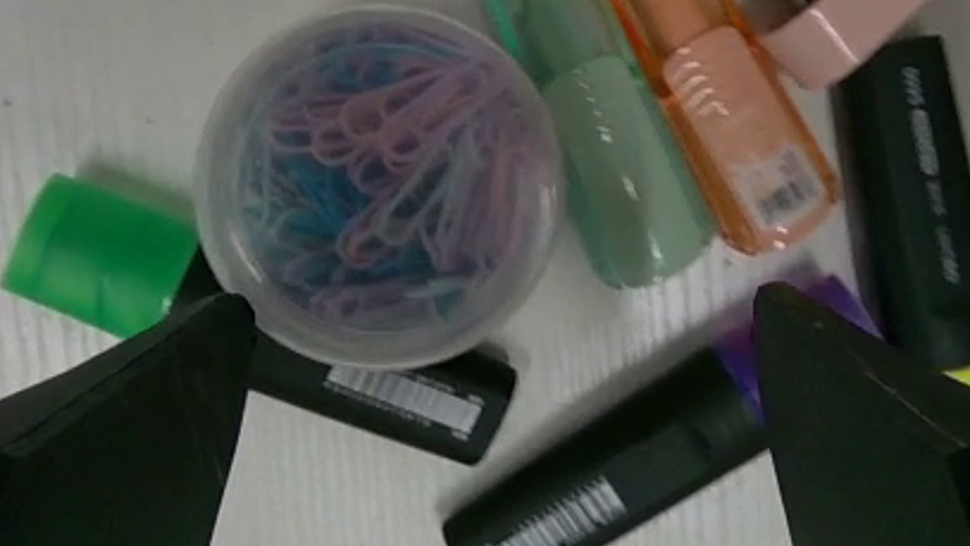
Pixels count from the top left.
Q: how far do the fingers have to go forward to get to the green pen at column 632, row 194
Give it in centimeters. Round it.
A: 4 cm
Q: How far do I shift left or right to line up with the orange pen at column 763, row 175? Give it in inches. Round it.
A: 2 in right
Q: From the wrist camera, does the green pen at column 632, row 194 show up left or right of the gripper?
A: right
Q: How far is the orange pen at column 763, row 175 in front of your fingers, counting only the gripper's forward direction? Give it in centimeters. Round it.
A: 5 cm
